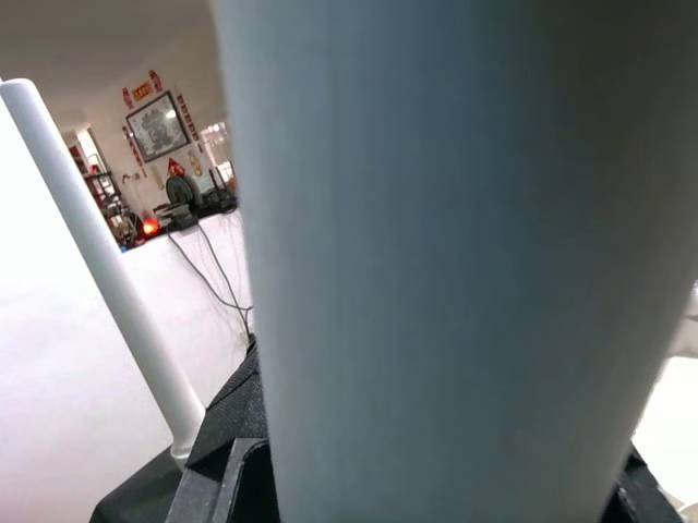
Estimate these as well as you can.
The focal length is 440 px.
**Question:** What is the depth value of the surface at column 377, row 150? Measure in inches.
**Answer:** 1.6

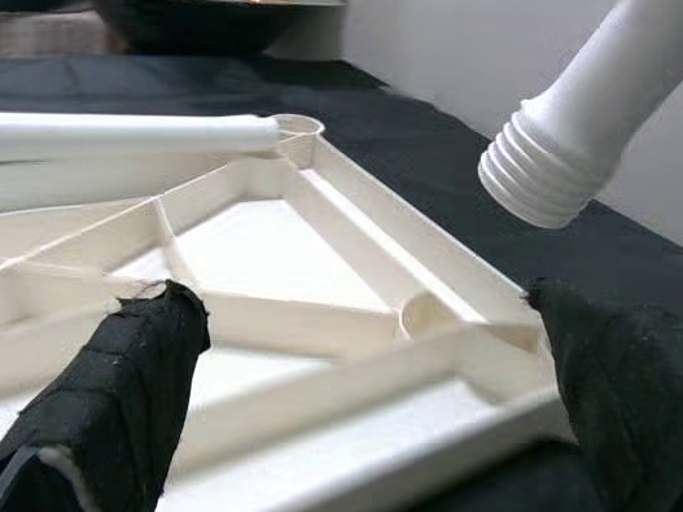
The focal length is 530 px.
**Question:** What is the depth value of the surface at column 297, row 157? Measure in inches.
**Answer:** 18.8

